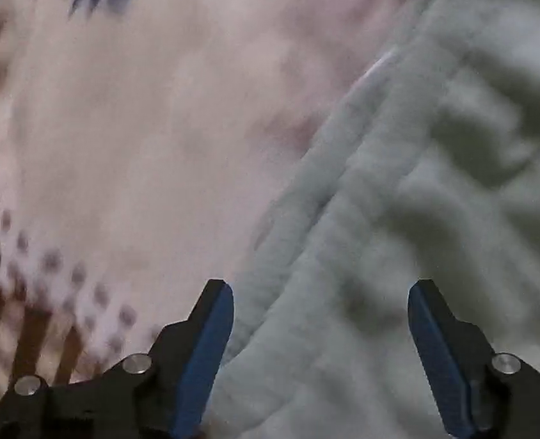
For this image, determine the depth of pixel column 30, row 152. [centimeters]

It's 21.2cm away.

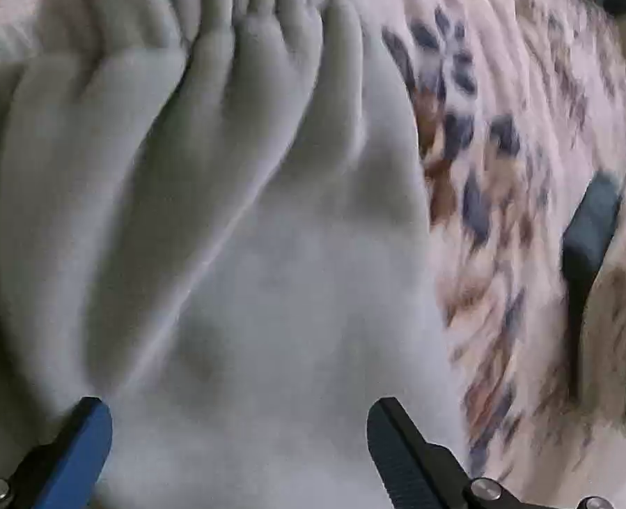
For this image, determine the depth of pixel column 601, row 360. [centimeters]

It's 41.6cm away.

